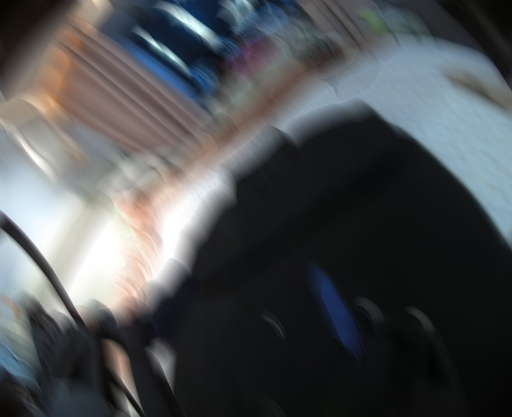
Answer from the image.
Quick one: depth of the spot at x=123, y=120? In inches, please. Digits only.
50.0
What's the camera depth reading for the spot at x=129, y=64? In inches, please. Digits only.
36.4
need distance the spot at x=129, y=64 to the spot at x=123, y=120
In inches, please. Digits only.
19.4
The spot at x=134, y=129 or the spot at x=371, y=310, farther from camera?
spot at x=134, y=129
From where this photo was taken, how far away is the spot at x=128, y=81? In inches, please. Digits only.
40.6
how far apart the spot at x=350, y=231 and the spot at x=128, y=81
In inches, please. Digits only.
65.0
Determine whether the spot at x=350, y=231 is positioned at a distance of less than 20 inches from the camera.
yes
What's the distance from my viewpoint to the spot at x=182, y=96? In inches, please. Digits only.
48.7
